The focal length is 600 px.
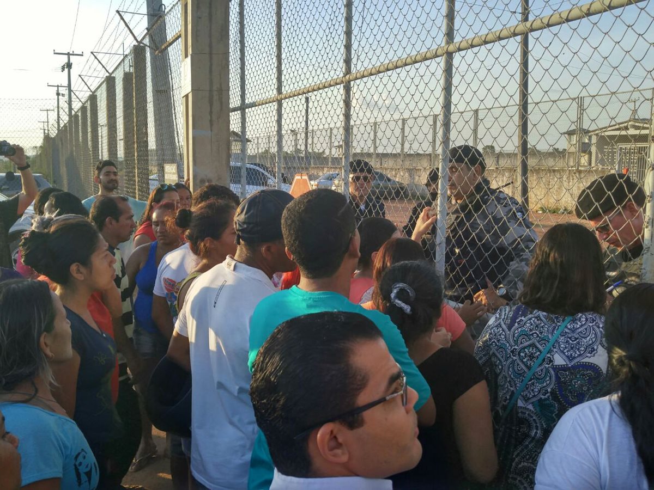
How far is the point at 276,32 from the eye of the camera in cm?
489

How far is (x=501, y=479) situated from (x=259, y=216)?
1342 millimetres

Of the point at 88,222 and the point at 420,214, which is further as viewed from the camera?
the point at 420,214

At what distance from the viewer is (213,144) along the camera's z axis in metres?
6.11

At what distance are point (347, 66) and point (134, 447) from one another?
100 inches

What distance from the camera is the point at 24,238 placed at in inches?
111

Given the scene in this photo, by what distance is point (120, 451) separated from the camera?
2.72 meters

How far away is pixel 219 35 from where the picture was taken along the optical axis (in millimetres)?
6012

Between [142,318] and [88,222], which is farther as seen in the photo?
[142,318]

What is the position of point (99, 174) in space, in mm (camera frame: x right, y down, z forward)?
(-2757, -855, 7211)

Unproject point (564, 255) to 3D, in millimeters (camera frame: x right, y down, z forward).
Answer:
(857, 38, 2143)

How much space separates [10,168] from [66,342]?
30843 mm

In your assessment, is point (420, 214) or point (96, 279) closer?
point (96, 279)

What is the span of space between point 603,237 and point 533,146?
55 cm

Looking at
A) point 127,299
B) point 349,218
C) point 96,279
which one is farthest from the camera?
point 127,299

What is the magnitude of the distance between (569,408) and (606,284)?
0.62m

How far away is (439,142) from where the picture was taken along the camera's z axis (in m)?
2.95

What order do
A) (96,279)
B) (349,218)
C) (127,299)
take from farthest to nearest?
1. (127,299)
2. (96,279)
3. (349,218)

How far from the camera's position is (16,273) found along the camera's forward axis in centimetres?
294

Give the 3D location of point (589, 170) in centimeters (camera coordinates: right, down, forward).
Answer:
(114, -32, 257)

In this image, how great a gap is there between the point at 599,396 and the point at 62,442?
1.72 metres

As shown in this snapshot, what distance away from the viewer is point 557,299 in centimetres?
213

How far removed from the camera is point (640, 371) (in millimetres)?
1562
